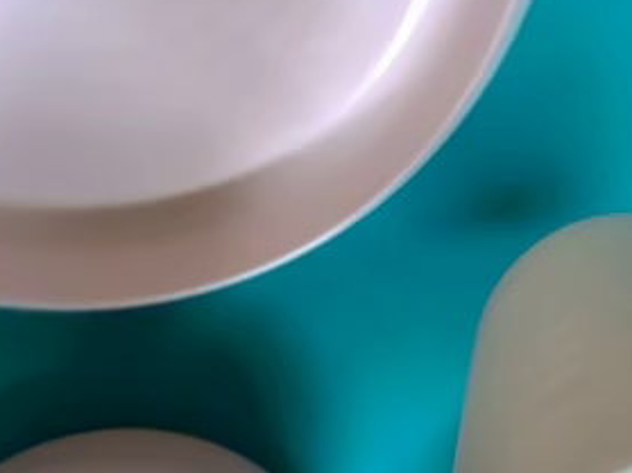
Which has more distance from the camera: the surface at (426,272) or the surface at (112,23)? surface at (426,272)
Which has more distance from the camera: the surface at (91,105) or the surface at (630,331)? surface at (91,105)
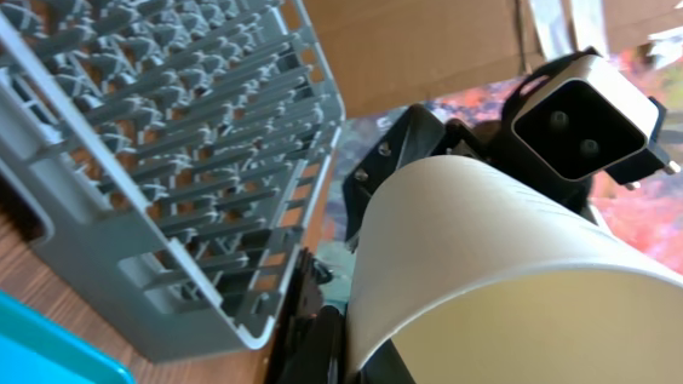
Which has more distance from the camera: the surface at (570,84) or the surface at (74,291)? surface at (74,291)
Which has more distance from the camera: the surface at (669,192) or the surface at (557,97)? surface at (669,192)
